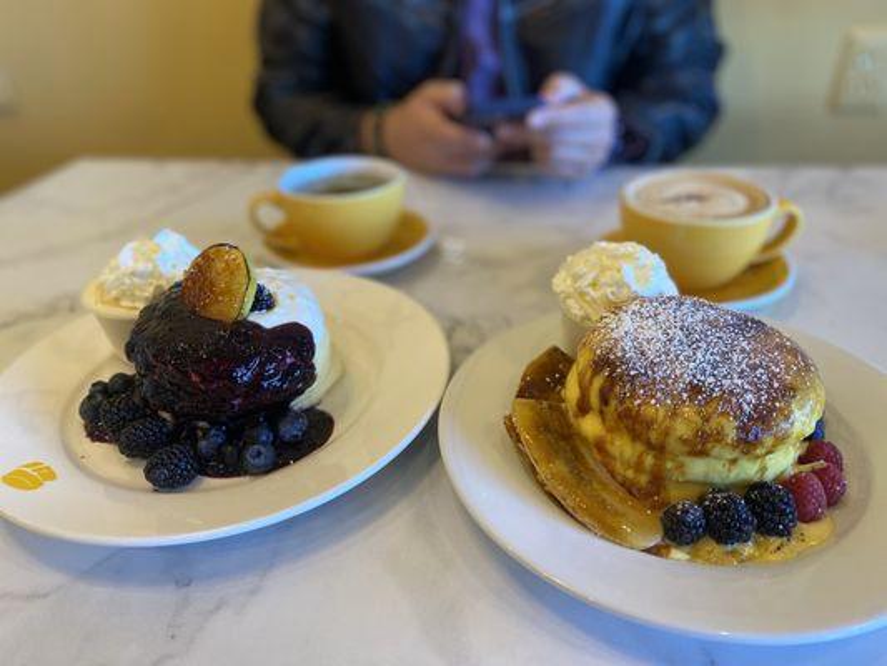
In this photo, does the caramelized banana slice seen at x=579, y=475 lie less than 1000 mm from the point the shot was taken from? Yes.
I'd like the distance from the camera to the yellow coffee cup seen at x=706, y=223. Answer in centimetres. 73.4 cm.
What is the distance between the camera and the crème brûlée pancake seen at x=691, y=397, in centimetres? 56.5 cm.
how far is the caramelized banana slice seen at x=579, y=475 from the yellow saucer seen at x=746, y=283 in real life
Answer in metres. 0.263 m.
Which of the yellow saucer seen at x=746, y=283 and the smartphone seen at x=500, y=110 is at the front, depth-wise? The yellow saucer.
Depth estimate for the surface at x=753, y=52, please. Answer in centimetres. 121.6 cm.
